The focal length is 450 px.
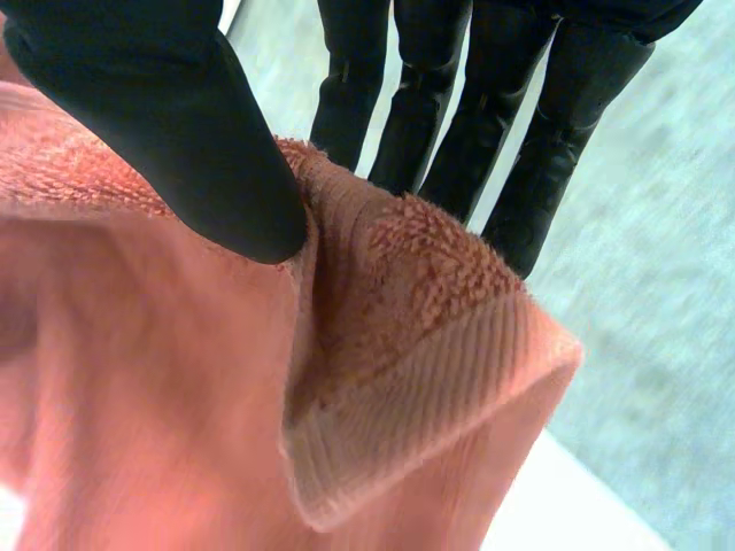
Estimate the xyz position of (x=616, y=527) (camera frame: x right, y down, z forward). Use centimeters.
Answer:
(31.5, 31.9, 55.8)

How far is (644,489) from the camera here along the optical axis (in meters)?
0.589

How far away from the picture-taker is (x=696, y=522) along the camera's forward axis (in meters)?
0.563

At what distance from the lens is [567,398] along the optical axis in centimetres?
63.3

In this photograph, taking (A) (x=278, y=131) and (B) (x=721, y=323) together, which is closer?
(B) (x=721, y=323)

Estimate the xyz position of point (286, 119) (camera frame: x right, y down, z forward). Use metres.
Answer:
(-0.147, -0.290, 0.864)

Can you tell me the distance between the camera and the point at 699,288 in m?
0.545

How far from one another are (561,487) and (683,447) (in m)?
0.161

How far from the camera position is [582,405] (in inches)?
24.52

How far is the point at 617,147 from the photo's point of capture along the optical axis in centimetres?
58.0

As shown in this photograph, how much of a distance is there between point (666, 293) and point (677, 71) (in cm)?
27.0

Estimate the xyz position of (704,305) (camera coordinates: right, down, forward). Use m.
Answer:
(0.413, 0.041, 0.543)

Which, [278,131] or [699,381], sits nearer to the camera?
[699,381]

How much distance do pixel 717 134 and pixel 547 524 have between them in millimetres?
493

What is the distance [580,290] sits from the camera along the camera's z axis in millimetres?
615

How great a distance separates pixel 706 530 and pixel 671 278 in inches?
12.46

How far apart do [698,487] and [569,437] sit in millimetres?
152

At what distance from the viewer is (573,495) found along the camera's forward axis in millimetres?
572

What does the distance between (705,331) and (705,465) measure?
0.550 feet

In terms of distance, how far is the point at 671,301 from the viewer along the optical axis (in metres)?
0.560
